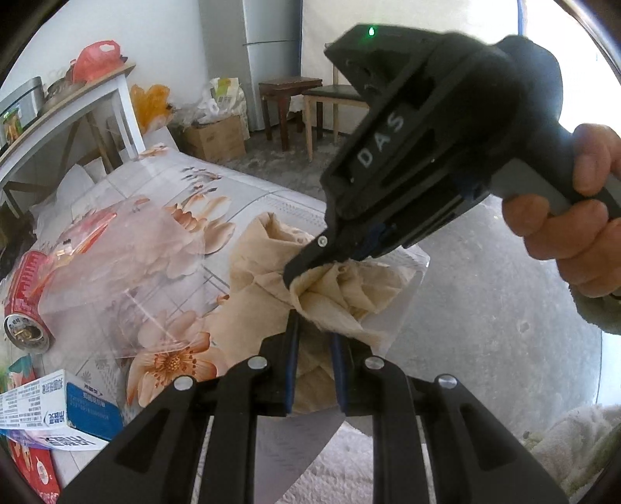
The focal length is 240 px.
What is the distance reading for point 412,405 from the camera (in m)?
0.051

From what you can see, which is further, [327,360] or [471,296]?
[471,296]

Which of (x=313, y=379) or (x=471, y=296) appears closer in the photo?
(x=313, y=379)

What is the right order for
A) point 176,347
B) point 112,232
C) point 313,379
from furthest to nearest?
1. point 112,232
2. point 176,347
3. point 313,379

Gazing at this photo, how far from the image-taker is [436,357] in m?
0.554

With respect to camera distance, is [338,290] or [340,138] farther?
[340,138]

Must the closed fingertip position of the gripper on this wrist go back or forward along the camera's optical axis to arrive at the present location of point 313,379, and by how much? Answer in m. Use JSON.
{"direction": "back", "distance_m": 0.028}

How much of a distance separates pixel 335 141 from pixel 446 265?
1.101 m

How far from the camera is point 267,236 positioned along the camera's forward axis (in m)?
0.129

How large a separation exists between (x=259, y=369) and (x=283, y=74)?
6.304 feet

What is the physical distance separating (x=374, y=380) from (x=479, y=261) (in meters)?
0.946

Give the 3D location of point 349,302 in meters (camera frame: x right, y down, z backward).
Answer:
(0.017, 0.019, -0.107)

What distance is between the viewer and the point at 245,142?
1.517m

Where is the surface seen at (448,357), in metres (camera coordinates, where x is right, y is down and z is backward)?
(0.385, 0.269, -0.550)

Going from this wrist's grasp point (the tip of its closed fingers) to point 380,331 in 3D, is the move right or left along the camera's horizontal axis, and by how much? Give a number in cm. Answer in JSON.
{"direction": "right", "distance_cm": 4.0}

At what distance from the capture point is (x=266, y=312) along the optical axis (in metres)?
0.115

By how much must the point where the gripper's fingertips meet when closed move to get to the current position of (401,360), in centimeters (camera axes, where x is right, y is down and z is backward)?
(24.1, 22.7, -43.0)

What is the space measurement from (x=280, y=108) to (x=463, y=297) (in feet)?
4.222

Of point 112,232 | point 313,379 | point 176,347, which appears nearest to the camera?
point 313,379

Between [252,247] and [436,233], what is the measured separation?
918 millimetres

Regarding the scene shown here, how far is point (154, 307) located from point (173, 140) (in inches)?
60.66

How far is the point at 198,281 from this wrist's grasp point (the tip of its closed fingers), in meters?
0.085

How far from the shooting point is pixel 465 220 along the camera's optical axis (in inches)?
36.14

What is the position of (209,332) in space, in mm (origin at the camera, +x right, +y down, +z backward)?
(-61, 43, -130)

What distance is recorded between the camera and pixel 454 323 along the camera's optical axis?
61.4 centimetres

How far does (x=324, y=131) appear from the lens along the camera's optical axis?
4.994ft

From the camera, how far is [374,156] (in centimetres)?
6.3
